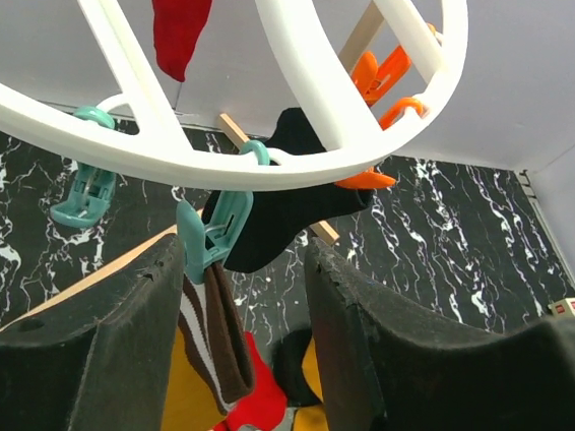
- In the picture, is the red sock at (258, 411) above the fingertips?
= no
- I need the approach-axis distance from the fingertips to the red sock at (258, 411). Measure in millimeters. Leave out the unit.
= 45
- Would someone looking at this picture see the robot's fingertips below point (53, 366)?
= no
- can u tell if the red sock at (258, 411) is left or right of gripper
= right
